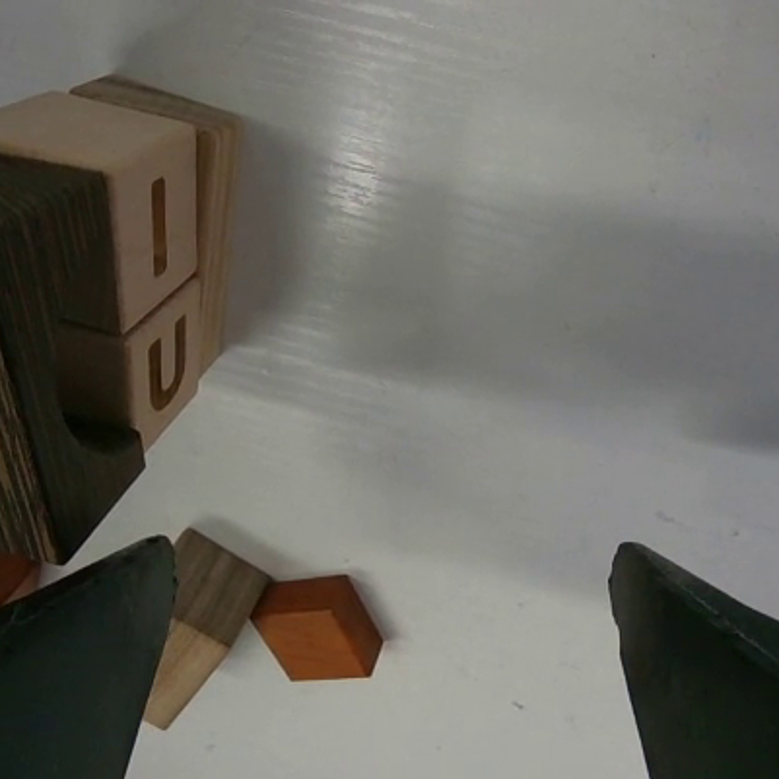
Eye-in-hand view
<question>In a left-right flipped copy of this picture, which side would the tan block seen at x=133, y=379 be on relative to the brown wooden block seen at x=317, y=630, right or left?
a. right b. left</question>
<answer>a</answer>
<question>Dragging a cursor across the photo from the right edge to the left edge, which would it pass first, the tan block seen at x=133, y=379 or the brown wooden block seen at x=317, y=630?
a. the tan block b. the brown wooden block</question>
<answer>b</answer>
<question>Applying a synthetic depth-of-field filter focused right near the lens, which would lose more detail, the brown wooden block seen at x=317, y=630 or the tan block seen at x=133, y=379?
a. the brown wooden block b. the tan block</question>
<answer>a</answer>
<question>If a torch held at the camera lights two identical objects, which ends up lit more weakly, the brown wooden block seen at x=317, y=630 or the tan block seen at x=133, y=379?
a. the brown wooden block b. the tan block</question>
<answer>a</answer>
<question>After a quarter turn clockwise of the image, which of the tan block seen at x=133, y=379 or the brown wooden block seen at x=317, y=630 lies closer to the left edge?
a. the brown wooden block b. the tan block</question>
<answer>a</answer>
